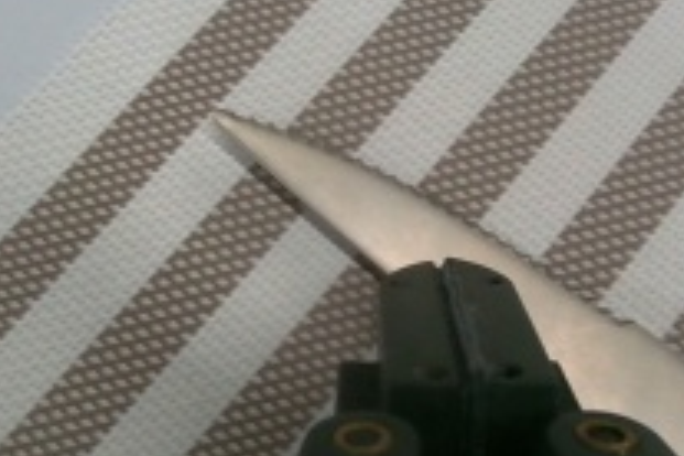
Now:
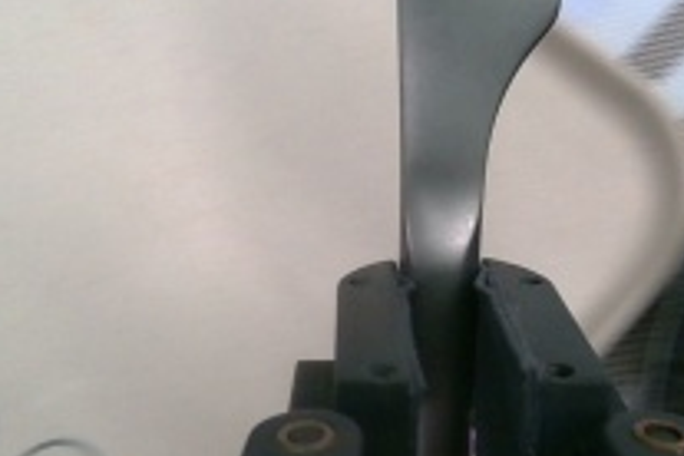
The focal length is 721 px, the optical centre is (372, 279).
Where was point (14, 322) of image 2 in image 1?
out of view
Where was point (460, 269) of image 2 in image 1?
moved
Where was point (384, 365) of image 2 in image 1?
on the gripper
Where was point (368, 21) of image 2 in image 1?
out of view
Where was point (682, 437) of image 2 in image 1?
on the gripper
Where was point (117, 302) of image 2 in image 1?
out of view
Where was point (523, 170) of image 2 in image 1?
out of view
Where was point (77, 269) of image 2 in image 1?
out of view
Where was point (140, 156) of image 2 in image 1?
out of view
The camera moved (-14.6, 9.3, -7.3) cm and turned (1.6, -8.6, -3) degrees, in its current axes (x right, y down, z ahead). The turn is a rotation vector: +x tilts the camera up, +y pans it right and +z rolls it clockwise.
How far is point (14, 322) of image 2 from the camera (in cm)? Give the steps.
In image 1: out of view, so can't triangulate
Depth ≈ 19.4 cm
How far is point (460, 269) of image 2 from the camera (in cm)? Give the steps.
In image 1: it moved, so can't triangulate
Depth ≈ 10.4 cm
